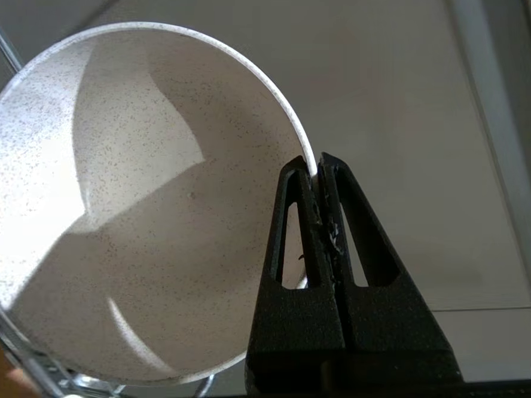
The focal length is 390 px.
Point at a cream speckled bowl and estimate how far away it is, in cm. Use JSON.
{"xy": [135, 206], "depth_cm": 18.5}
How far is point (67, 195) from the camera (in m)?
0.174
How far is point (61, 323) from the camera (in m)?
0.152
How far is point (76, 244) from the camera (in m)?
0.175
